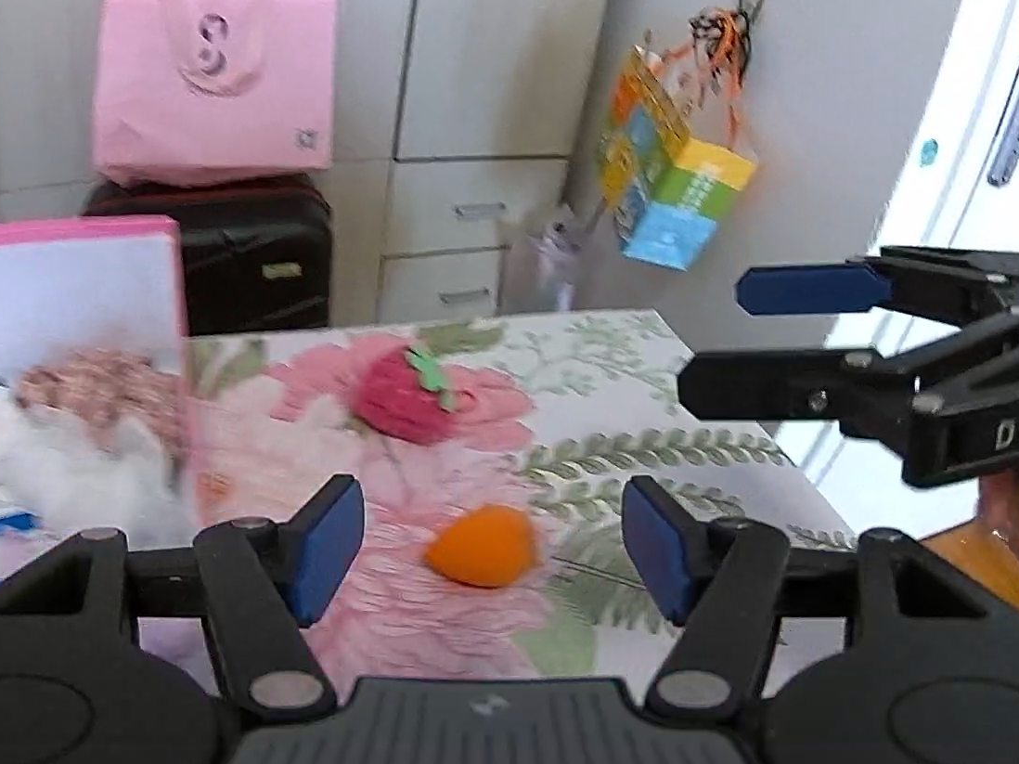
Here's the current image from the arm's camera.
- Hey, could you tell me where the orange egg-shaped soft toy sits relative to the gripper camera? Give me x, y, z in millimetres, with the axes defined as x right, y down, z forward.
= (0, 104, 315)
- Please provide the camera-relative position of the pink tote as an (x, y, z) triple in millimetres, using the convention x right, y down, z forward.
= (-340, -314, 775)
